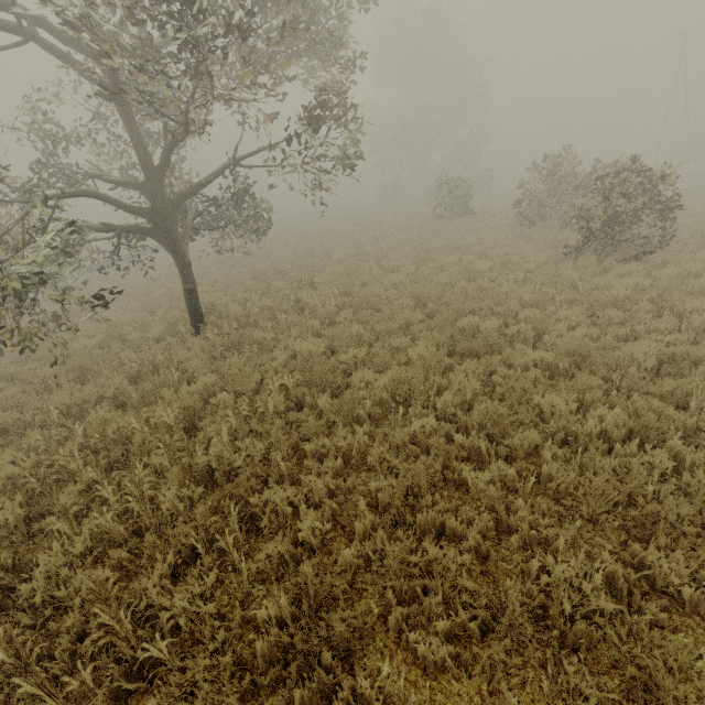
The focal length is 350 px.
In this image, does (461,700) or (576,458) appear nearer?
(461,700)

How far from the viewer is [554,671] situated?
2.74 m

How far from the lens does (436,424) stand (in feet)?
17.5

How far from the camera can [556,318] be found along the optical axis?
8.44 meters

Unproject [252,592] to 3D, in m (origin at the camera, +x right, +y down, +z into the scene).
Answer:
(-1.05, 2.52, 3.71)

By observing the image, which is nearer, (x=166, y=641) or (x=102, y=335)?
(x=166, y=641)

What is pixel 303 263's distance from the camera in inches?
651

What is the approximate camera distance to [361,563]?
12.1ft

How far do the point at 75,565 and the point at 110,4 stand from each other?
26.0 feet

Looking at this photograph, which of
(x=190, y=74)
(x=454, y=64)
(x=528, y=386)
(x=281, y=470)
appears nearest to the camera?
(x=281, y=470)

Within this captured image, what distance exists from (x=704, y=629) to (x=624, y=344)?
17.0 feet

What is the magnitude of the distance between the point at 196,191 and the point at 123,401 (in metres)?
5.80

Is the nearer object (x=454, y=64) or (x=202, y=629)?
(x=202, y=629)

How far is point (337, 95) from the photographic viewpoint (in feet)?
29.0

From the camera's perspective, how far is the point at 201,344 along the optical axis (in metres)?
9.70

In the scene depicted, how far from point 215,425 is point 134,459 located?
1.23 meters

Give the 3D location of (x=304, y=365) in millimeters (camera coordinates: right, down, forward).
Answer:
(-1057, 279, 7777)

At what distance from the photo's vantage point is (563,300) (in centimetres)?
885

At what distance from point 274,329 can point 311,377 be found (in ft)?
11.7

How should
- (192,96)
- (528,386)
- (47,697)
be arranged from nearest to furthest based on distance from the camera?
(47,697) → (528,386) → (192,96)

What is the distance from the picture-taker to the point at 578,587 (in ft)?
10.7

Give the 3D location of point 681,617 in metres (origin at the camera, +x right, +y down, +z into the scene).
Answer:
(2.85, 2.30, 3.06)
